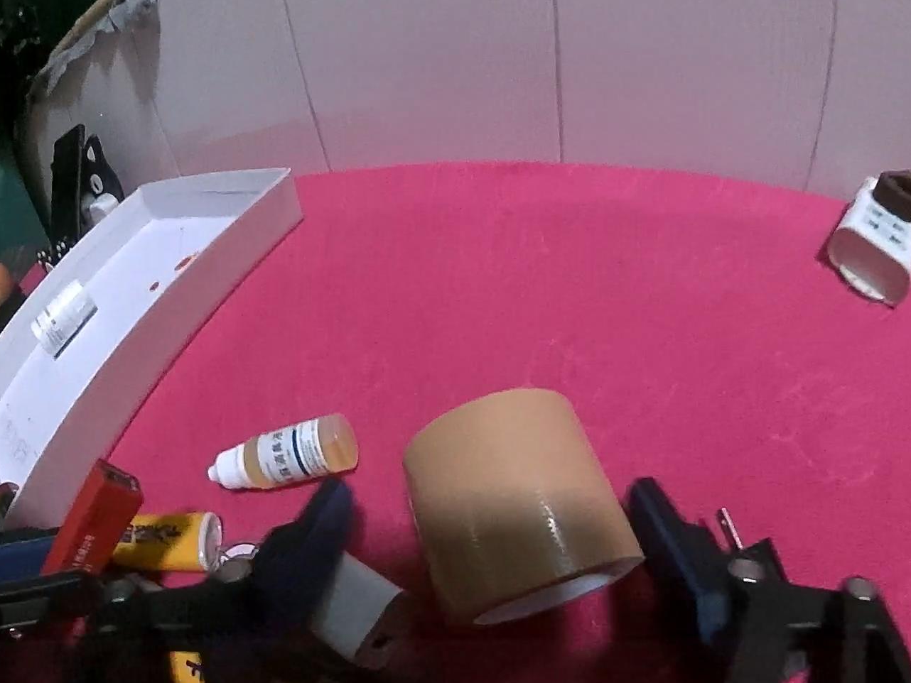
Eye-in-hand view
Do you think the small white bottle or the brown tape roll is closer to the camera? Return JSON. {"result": "brown tape roll"}
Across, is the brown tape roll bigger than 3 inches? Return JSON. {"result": false}
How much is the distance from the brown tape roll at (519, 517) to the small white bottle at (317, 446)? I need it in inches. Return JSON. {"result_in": 3.2}
